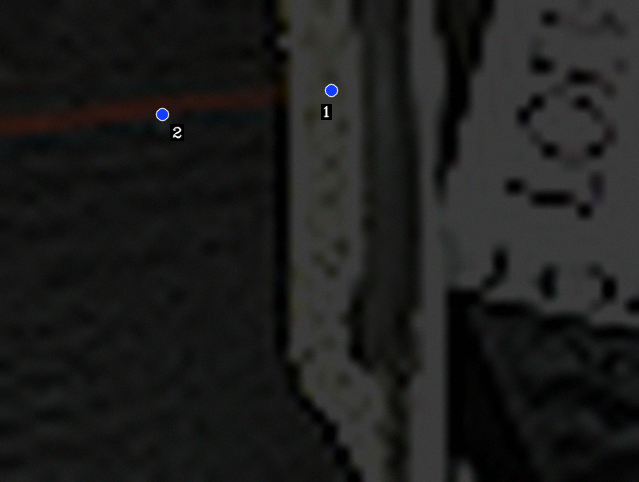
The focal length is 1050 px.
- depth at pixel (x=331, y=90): 408 mm
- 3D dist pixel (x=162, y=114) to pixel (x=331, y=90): 104 mm
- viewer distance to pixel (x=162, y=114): 484 mm
